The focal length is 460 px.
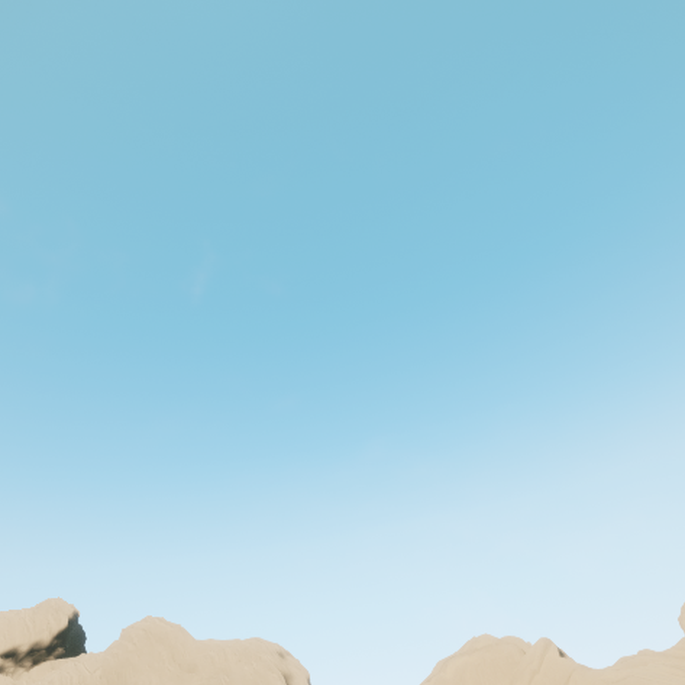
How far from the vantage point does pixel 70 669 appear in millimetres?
71312

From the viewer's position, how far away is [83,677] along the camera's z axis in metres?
69.2

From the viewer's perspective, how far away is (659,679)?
15.9 metres

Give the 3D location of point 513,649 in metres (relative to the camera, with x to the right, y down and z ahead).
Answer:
(7.28, 13.55, 20.70)

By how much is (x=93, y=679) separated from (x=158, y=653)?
1012 centimetres

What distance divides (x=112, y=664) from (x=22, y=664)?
18.3 metres

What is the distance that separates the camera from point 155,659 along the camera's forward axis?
72.1 meters

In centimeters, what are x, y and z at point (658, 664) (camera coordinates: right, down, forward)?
(1277, 1332, 1990)

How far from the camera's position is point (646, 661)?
2086 cm

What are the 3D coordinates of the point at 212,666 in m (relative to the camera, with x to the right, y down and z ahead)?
(-21.12, 51.43, 70.47)

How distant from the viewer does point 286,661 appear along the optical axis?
251 feet

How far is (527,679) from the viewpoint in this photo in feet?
62.1

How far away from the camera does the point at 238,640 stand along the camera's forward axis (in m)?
74.7

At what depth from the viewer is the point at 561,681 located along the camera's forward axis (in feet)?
58.8
